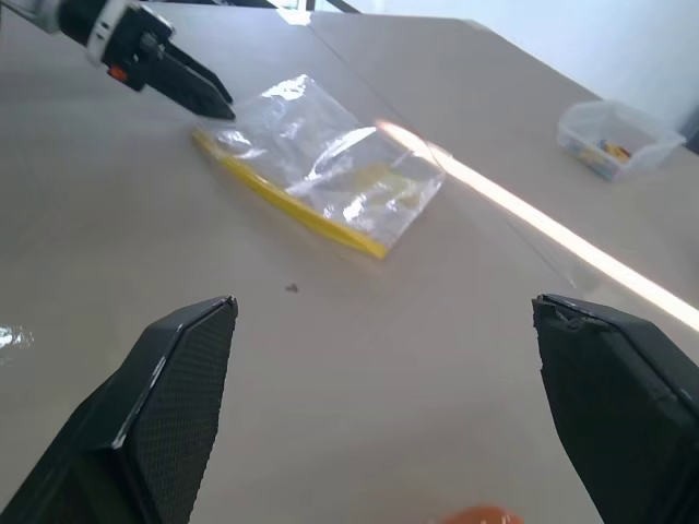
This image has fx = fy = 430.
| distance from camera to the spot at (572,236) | 0.393 m |
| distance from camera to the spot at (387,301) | 0.294 m |
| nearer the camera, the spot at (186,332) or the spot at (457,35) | The spot at (186,332) |
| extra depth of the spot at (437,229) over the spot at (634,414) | 0.295 m |
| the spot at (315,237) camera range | 0.329 m |
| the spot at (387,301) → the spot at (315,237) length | 0.077 m |
